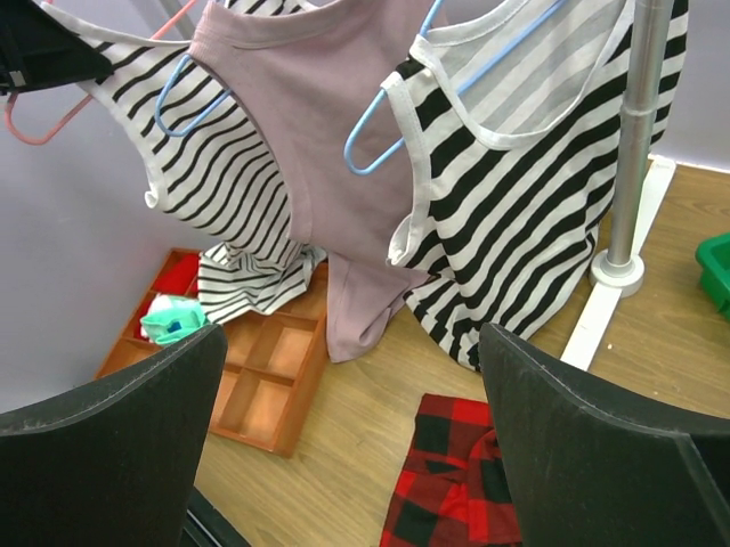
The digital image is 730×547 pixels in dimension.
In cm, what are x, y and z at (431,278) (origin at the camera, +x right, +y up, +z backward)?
(9.0, -0.4, -63.5)

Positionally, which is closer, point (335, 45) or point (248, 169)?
point (335, 45)

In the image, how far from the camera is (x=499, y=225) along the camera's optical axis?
39.9cm

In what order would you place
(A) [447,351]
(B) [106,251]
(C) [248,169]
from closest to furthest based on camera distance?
(C) [248,169] → (A) [447,351] → (B) [106,251]

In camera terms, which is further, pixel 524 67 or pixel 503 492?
pixel 503 492

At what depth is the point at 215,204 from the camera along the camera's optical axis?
0.494m

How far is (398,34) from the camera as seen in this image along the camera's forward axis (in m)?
0.438

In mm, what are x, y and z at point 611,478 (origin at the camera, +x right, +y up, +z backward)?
(37, -31, -67)

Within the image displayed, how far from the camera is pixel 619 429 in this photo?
0.065 metres

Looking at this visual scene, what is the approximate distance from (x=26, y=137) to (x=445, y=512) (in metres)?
0.668

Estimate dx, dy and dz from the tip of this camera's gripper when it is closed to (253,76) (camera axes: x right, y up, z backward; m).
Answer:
(-0.089, 0.185, -0.221)

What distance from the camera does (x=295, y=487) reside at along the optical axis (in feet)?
1.758

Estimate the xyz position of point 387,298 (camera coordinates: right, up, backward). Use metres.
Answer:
(0.026, -0.030, -0.612)

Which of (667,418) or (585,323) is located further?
(585,323)

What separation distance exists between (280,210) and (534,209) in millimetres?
310

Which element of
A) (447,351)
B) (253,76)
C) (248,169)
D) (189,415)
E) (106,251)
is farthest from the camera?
(106,251)

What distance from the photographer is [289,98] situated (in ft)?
1.317

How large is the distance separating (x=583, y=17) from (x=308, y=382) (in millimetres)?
478

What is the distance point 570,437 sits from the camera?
8.1cm

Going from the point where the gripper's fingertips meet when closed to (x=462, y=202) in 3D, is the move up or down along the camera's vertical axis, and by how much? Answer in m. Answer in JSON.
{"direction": "up", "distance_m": 0.077}

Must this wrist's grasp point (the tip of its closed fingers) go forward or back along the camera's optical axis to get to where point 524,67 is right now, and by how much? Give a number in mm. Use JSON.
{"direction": "forward", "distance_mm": 178}

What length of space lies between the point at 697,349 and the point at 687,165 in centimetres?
27.2

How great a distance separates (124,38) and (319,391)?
0.442 meters

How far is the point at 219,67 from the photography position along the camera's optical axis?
1.141ft

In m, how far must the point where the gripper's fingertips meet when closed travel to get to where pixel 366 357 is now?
0.458

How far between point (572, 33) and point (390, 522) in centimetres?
48.3

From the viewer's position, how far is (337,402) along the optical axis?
578mm
